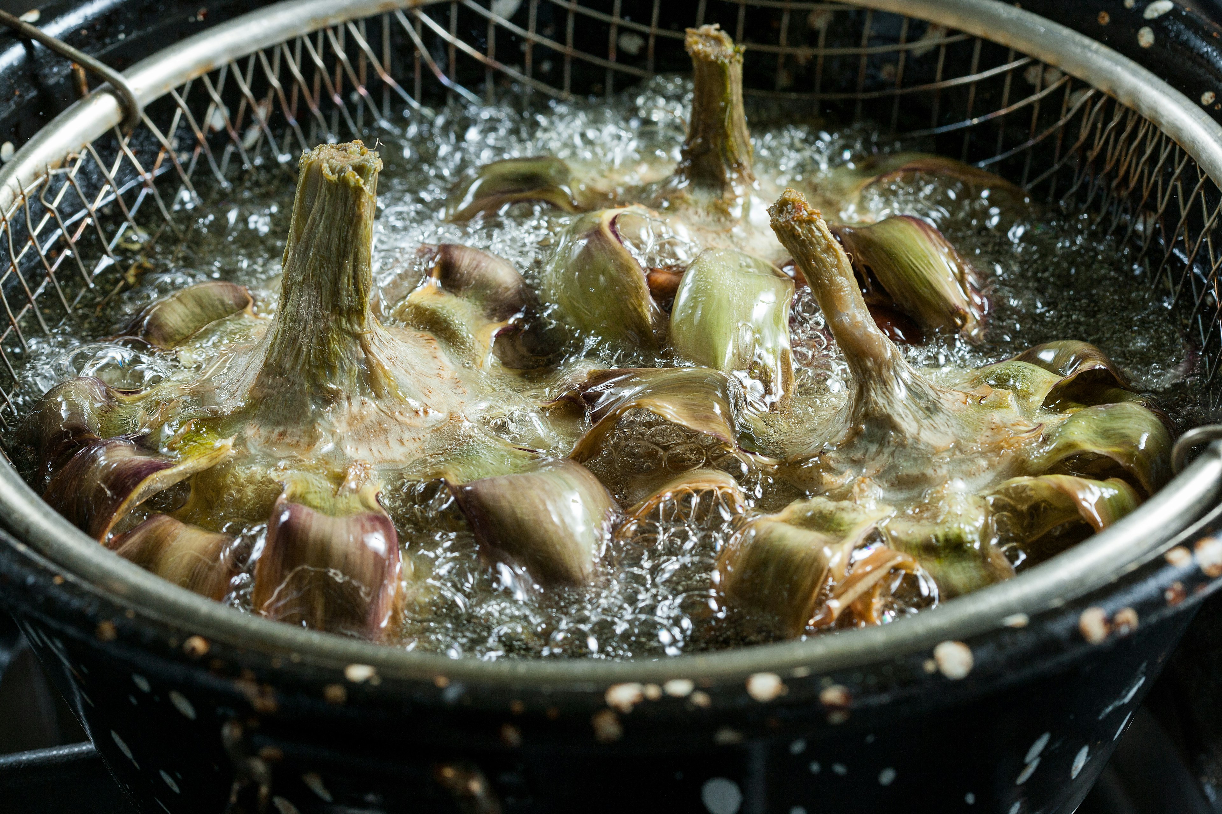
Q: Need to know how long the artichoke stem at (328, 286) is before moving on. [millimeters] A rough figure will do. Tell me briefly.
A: Around 52 millimeters, longest side.
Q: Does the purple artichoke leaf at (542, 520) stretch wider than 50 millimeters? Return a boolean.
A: false
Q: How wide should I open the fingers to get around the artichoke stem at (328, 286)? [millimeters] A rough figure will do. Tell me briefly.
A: The artichoke stem at (328, 286): about 18 millimeters.
